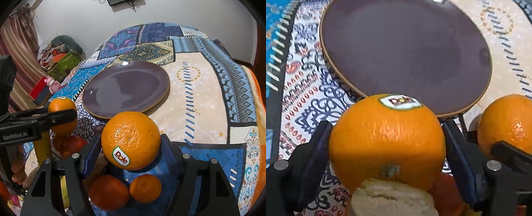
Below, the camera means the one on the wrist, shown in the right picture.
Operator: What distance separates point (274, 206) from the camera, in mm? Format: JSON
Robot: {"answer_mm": 55}
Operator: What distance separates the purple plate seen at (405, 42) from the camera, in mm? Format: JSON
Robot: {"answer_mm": 218}
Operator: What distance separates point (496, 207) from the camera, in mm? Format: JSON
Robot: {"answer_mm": 59}
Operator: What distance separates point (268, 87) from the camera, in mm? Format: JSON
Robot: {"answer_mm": 164}
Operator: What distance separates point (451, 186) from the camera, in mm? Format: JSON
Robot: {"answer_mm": 138}
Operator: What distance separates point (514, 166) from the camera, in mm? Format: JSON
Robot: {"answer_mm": 127}
